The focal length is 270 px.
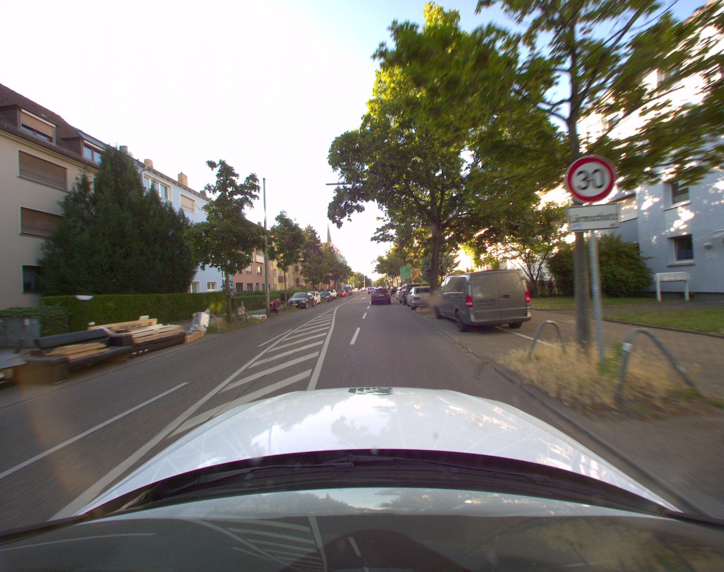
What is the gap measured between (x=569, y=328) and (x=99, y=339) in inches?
497

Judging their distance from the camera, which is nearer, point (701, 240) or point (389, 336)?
point (389, 336)

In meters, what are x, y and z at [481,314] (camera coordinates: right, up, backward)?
(3.08, -0.81, -7.29)

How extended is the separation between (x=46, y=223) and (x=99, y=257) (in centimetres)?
512

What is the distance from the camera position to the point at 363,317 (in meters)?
13.8

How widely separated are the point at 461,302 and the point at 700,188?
13282 millimetres

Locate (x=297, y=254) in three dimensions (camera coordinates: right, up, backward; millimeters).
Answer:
(-5977, 2591, -23325)

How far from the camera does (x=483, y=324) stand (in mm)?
8020

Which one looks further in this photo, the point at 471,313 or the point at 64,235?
the point at 64,235

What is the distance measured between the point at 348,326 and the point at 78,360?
23.9ft

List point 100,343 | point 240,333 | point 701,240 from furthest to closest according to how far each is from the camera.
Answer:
point 701,240
point 240,333
point 100,343

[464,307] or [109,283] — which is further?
[109,283]

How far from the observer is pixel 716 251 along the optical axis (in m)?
11.6

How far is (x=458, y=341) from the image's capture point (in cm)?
707

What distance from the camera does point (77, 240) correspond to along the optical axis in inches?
554

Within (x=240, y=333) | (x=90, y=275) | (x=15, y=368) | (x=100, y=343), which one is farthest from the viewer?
(x=90, y=275)

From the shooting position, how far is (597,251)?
14832mm

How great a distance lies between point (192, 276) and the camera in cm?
1869

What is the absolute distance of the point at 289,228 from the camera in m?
21.1

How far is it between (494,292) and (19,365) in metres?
10.8

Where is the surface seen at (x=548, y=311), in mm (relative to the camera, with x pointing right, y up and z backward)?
(7658, -1138, -11436)

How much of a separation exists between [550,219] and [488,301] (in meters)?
6.91

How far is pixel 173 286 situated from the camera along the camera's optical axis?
16880 mm
